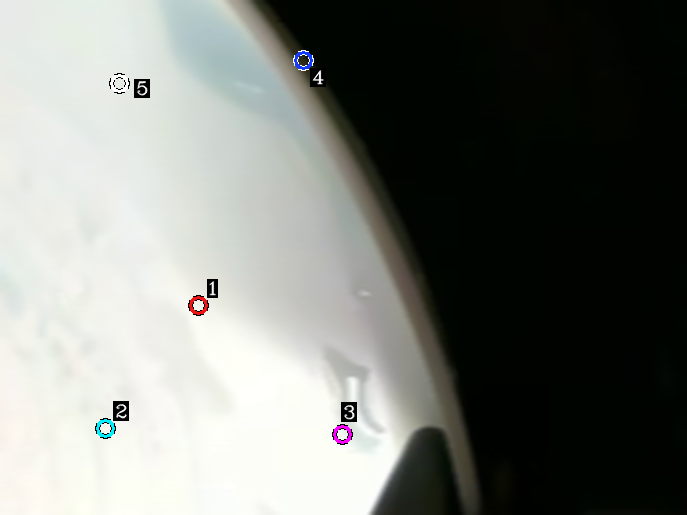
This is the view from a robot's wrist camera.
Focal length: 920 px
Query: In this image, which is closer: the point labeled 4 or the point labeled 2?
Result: The point labeled 4
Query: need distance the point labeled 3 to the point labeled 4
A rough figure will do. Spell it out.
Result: Four centimetres
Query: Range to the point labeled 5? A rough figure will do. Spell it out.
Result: Ten centimetres
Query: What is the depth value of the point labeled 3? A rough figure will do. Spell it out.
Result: Eleven centimetres
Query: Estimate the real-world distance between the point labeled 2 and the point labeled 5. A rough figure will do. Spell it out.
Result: Four centimetres
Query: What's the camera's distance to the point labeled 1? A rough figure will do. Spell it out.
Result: Eleven centimetres
